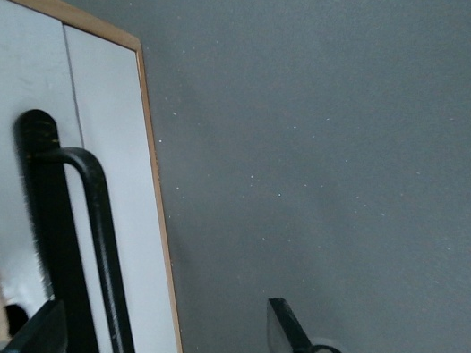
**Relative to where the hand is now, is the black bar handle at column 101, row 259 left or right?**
Hmm, left.

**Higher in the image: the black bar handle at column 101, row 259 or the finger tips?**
In the image, the black bar handle at column 101, row 259 appears higher than the finger tips.

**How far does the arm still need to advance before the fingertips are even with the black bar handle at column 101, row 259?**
About 17 mm along the axis.

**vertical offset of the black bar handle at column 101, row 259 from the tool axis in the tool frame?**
Move the gripper 26 mm up.

